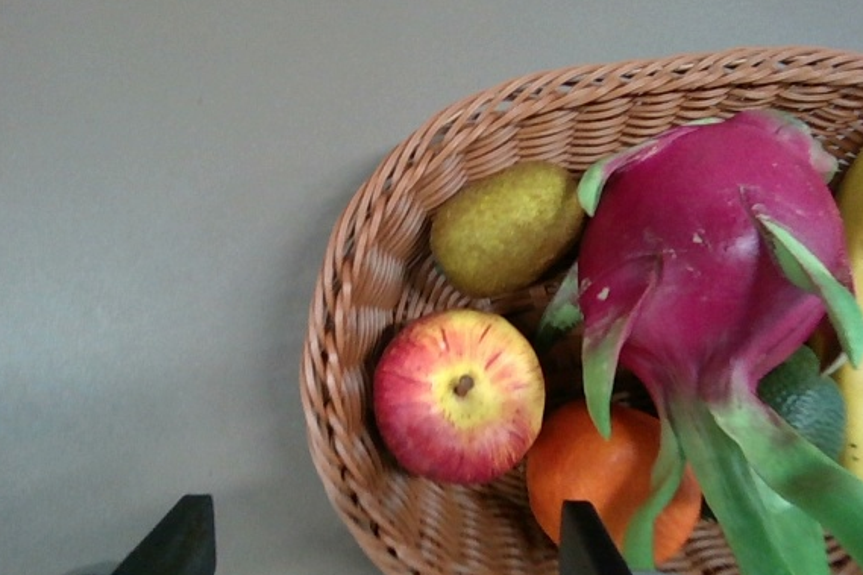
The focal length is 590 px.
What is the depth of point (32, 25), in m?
0.27
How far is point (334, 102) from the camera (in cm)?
28.7
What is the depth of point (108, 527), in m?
0.28
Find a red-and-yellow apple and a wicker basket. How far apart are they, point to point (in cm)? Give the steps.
Red-and-yellow apple: pixel (458, 381), depth ≈ 22.7 cm
Wicker basket: pixel (466, 548), depth ≈ 25.4 cm
Offset in the image plane ≈ 7.6 cm
Depth offset = 25.4 - 22.7 = 2.7 cm
Distance = sqrt(offset in the image plane^2 + depth offset^2) = sqrt(7.6^2 + 2.7^2) = 8.1 cm
